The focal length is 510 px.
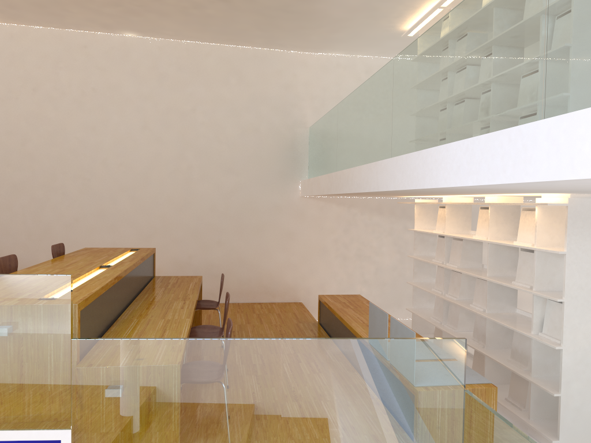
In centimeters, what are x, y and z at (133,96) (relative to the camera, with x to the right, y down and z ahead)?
(-222, -172, 703)

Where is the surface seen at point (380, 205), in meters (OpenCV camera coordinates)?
(1.26, -0.24, 7.60)

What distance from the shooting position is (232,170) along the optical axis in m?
7.27

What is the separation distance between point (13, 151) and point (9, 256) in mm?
3450

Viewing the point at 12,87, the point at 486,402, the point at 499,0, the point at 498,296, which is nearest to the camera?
the point at 499,0

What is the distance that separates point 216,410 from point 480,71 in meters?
2.14

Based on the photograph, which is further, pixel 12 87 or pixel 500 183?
pixel 12 87

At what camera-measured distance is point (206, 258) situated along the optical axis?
7264mm

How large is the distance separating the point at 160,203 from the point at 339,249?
2645mm

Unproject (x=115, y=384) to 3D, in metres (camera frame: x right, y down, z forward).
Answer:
(-0.89, 0.81, 2.54)

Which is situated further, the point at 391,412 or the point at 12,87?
the point at 12,87

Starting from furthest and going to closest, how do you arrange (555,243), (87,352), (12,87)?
(12,87), (555,243), (87,352)

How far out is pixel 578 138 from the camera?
1650mm

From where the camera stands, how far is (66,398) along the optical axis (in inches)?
99.7

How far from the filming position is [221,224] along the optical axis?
23.9 ft

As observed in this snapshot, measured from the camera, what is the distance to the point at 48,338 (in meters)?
2.51

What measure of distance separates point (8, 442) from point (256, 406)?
1399 mm

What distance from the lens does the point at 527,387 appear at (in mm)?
4046

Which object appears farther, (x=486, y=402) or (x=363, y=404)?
(x=486, y=402)

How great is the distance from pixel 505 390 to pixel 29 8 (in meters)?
6.75

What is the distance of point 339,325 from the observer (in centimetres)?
519

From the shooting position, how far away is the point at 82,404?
2.54m

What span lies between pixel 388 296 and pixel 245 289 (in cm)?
214
